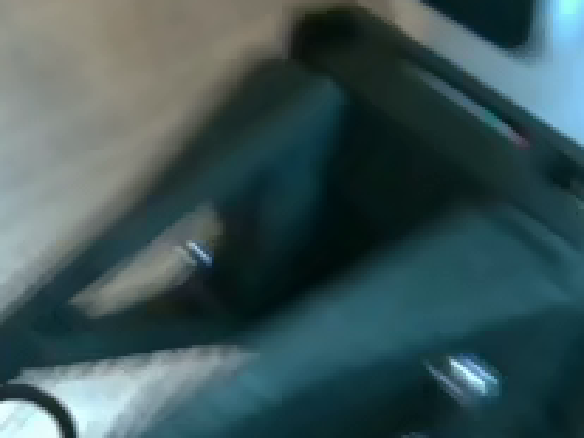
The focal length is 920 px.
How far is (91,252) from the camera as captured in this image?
6.06 inches

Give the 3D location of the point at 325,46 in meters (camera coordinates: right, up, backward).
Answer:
(0.006, 0.034, -0.193)

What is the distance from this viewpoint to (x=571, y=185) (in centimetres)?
17.3

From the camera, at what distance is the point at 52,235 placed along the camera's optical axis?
0.368 meters

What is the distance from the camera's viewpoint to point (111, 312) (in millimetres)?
172

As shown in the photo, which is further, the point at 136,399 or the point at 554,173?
the point at 136,399

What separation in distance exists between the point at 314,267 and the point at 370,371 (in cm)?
6.1

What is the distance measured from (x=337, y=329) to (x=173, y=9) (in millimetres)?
382

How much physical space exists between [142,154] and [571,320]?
31.5 centimetres

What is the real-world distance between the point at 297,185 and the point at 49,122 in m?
0.222

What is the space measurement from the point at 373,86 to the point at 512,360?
5.6 centimetres

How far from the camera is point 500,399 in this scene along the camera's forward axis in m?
0.160

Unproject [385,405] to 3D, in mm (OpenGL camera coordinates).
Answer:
(15, -32, -162)

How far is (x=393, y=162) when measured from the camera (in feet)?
0.577

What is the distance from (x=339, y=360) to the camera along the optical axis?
14.0 centimetres

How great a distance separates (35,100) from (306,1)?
0.340 meters

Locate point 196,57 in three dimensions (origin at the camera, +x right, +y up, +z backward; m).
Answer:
(-0.054, 0.087, -0.511)

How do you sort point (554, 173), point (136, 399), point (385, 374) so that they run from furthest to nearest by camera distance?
point (136, 399), point (554, 173), point (385, 374)

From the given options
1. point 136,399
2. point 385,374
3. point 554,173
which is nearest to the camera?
point 385,374

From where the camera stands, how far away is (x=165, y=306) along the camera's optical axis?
0.184 metres

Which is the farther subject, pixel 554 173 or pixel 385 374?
pixel 554 173

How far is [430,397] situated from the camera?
0.161 m
